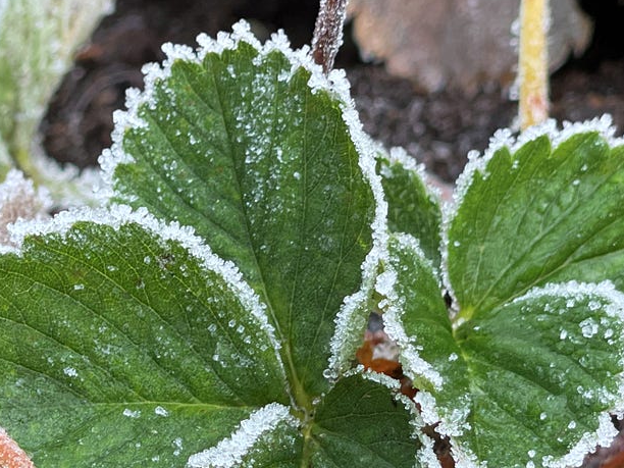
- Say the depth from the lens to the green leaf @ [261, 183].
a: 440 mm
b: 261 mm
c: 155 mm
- c
